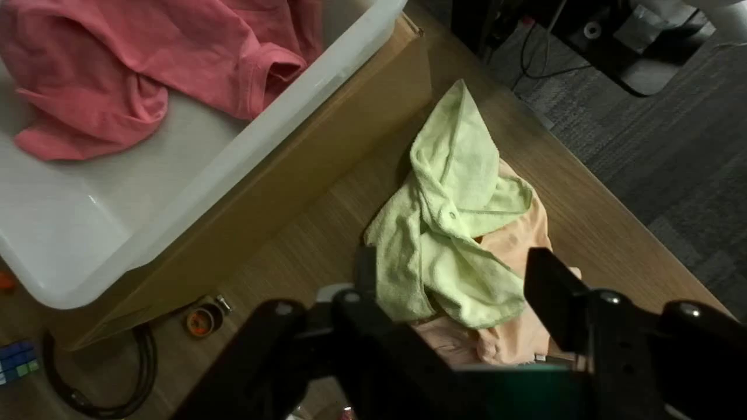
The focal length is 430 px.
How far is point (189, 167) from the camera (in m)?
0.396
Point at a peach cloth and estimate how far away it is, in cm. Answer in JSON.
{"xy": [502, 345], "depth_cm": 52.3}
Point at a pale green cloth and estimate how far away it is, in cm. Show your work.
Position in the image: (455, 202)
Edge pixels: (441, 307), (457, 81)
Size in pixels = √((457 − 441)² + (307 − 81)²) = 227 px
Physical size ≈ 31.2 cm
Distance from the camera = focal length × physical size / size in pixels = 430 × 31.2 / 227 = 59.1 cm
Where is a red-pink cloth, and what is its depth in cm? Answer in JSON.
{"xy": [94, 53], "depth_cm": 36.1}
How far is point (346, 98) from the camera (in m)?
0.369
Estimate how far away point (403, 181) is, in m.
0.625
